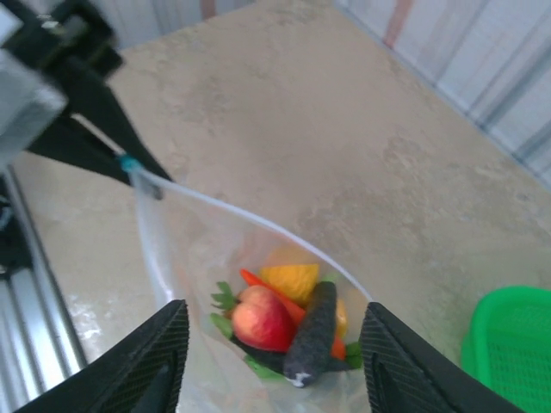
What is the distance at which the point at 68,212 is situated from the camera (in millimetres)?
499

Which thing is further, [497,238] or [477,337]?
[497,238]

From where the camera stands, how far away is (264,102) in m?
0.61

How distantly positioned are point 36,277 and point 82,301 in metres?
0.08

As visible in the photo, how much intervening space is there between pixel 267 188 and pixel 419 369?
18.54 inches

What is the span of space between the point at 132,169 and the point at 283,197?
1.123 ft

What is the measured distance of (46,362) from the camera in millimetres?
407

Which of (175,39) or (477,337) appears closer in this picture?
(477,337)

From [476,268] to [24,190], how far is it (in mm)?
682

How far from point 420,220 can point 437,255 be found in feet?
0.19

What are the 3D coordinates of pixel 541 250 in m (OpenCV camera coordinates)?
(0.401, 0.069, 0.502)

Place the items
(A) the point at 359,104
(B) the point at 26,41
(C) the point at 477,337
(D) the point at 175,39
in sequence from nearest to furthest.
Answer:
1. (B) the point at 26,41
2. (C) the point at 477,337
3. (A) the point at 359,104
4. (D) the point at 175,39

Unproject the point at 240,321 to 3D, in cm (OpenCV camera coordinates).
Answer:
(-3.1, 11.1, 32.0)

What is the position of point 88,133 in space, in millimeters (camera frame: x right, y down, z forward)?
(-100, -38, 182)

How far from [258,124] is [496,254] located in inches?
16.69

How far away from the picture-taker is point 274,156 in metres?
0.56

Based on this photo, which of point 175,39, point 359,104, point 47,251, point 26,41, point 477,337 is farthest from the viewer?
point 175,39

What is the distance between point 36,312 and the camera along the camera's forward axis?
433 mm

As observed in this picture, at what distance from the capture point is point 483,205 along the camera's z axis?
0.53m

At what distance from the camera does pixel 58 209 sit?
0.50 m

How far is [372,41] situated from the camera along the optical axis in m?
0.71

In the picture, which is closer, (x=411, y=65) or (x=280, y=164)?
(x=280, y=164)

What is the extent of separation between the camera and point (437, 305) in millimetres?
458
